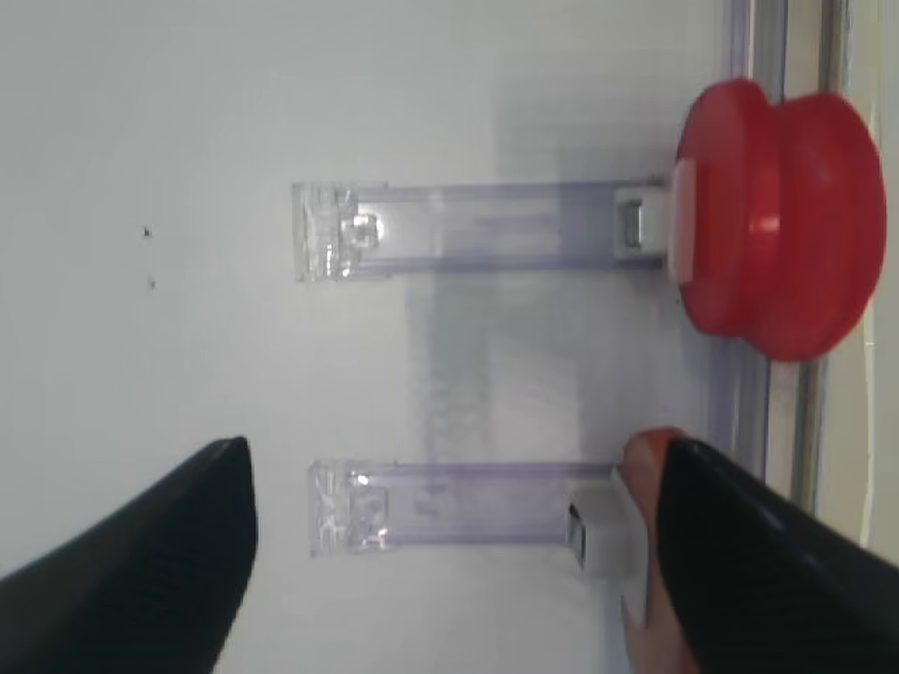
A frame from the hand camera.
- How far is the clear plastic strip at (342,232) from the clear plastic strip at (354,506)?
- 0.117 metres
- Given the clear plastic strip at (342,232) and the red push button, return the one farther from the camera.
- the clear plastic strip
